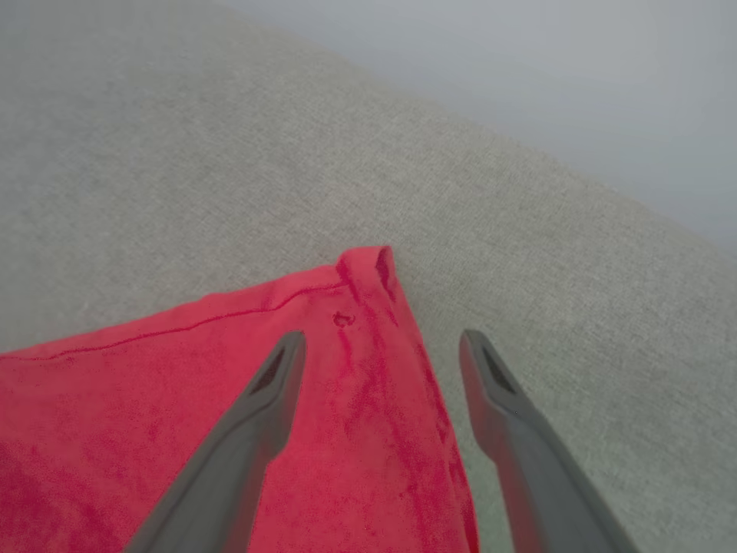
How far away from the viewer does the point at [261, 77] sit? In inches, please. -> 10.6 inches.
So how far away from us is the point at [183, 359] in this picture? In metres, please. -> 0.187 metres.
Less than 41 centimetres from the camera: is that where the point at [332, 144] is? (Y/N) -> Y.
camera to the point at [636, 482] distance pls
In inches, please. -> 6.4 inches.
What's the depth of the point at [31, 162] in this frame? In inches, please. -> 9.7 inches.
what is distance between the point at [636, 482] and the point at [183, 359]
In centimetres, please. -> 21.6 centimetres.
